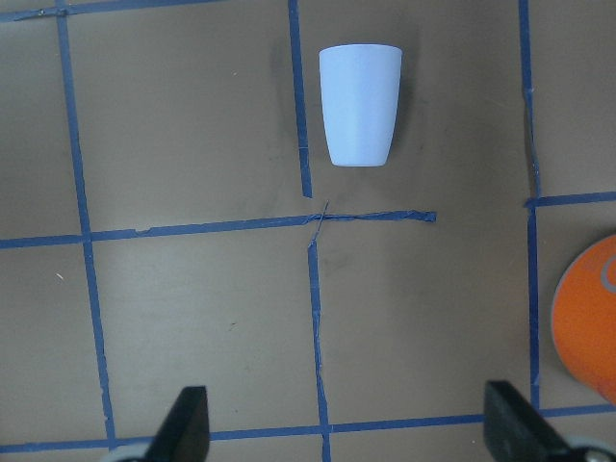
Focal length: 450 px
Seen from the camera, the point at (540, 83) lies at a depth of 46.5cm.
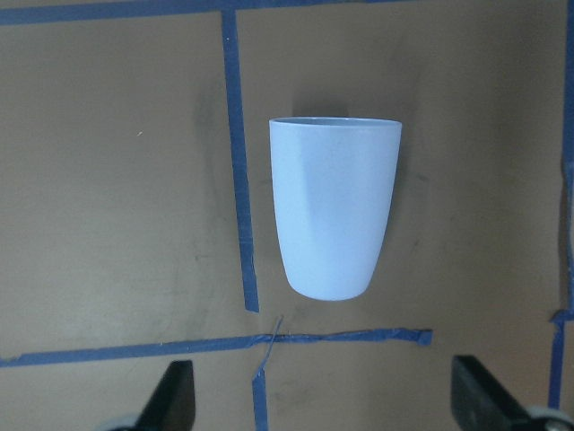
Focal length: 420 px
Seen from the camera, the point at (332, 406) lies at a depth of 32.6cm.
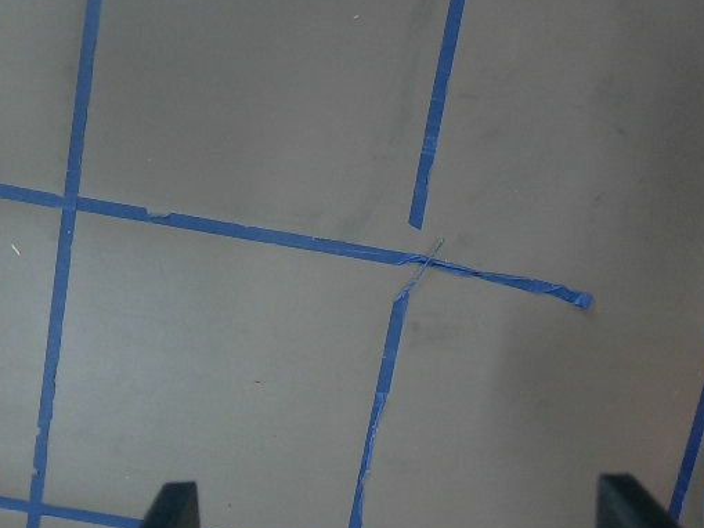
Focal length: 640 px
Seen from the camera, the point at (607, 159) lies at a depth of 45.1cm.
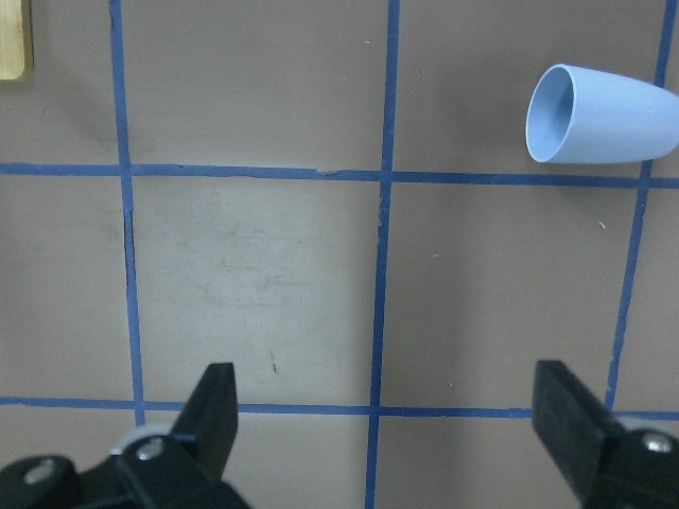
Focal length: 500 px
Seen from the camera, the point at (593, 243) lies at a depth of 47.2cm.
